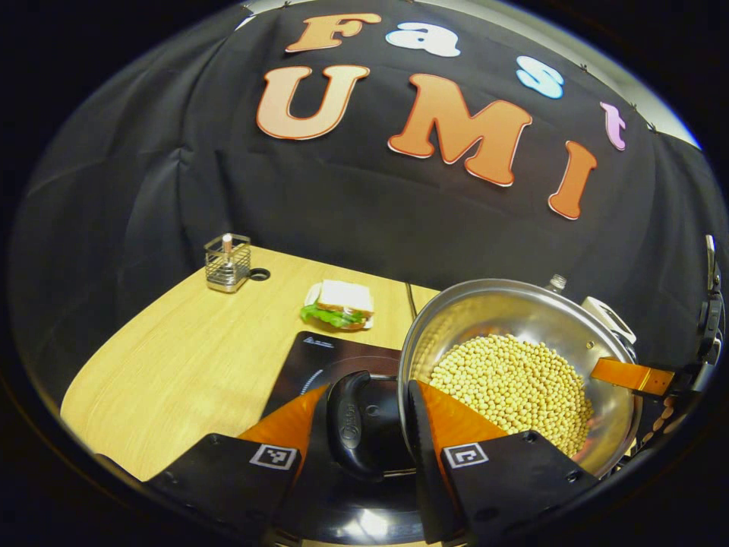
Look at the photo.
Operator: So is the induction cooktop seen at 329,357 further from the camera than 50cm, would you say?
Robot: No
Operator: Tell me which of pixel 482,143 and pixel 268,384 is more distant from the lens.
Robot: Pixel 482,143
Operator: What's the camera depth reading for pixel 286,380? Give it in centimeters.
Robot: 25.0cm
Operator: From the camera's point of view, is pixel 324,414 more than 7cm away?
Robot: Yes
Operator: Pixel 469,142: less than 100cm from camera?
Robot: Yes
